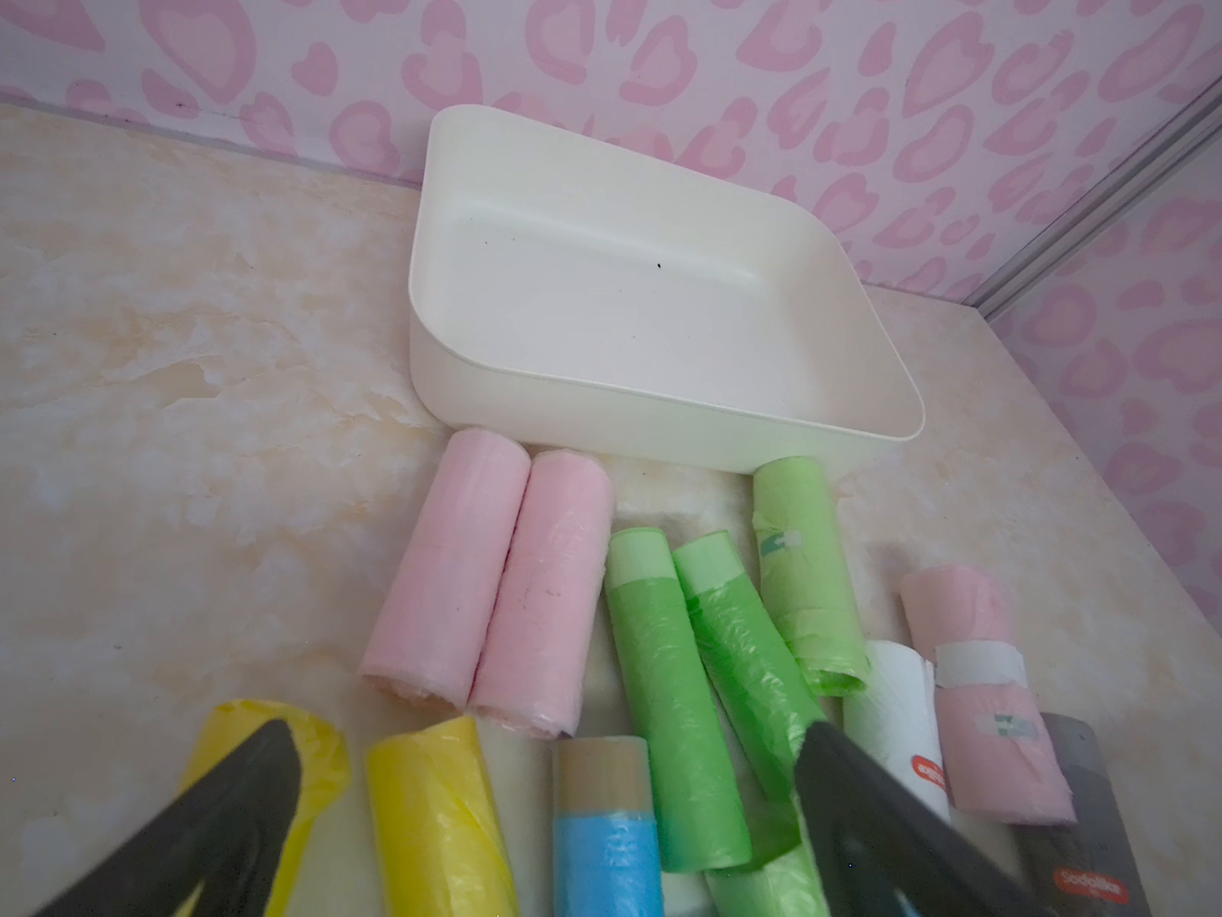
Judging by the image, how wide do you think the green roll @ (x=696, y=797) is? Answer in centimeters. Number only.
3.9

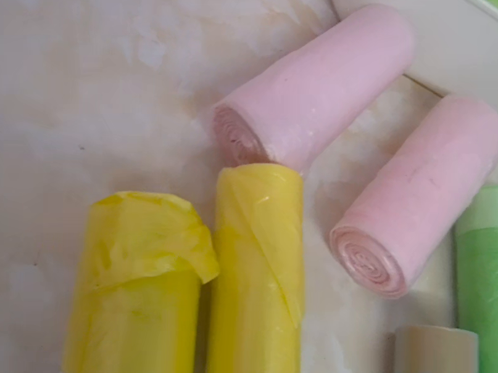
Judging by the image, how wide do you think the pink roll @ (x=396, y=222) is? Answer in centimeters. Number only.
4.9

